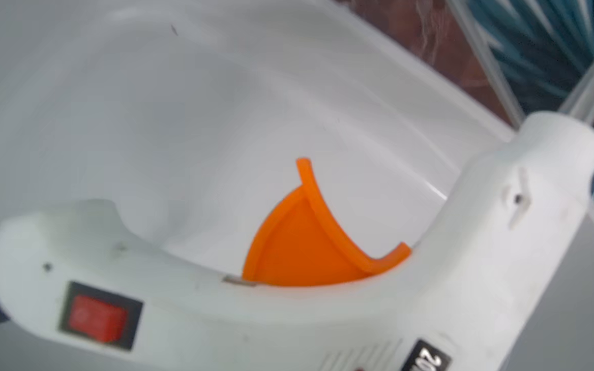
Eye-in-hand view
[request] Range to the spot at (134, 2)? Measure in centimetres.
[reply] 32cm
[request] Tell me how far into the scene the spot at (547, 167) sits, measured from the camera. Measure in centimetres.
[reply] 6cm
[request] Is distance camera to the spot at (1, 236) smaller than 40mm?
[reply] No
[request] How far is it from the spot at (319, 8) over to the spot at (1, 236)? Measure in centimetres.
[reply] 20cm
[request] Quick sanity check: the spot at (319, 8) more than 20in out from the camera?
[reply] No
